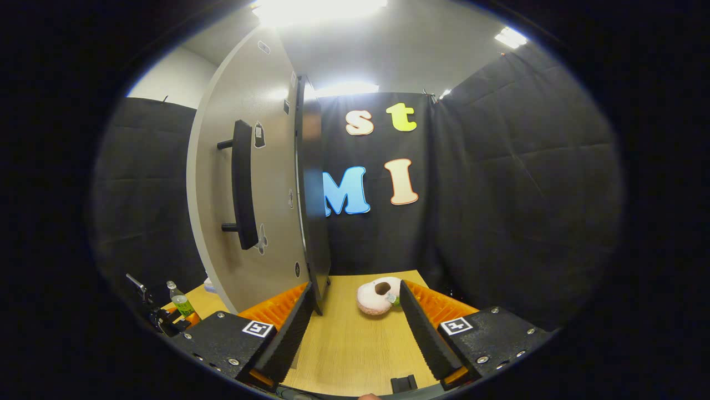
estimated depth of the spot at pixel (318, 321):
0.457 meters
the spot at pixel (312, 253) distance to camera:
0.473 meters
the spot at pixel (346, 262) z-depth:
1.021 meters
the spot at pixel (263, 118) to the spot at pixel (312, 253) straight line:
0.398 meters
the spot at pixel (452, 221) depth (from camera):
0.878 meters
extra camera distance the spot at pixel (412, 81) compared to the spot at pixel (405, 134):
1.002 meters
